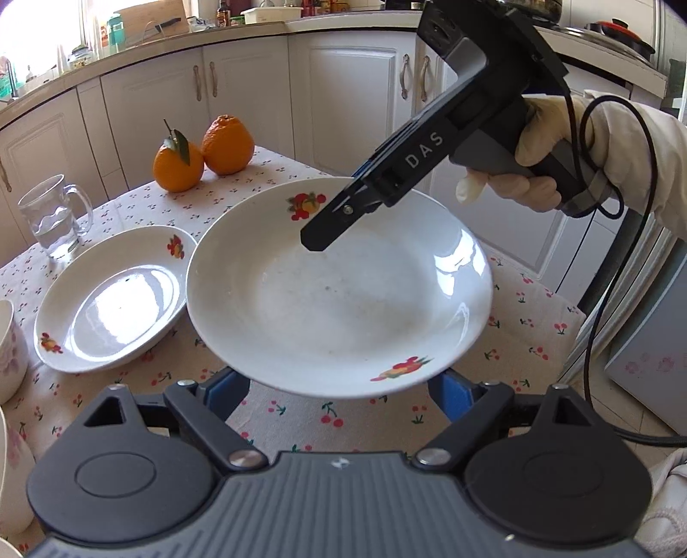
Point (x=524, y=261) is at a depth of 32.5 in.
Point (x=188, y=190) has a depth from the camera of 16.2 in.
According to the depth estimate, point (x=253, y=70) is 39.1 in from the camera.
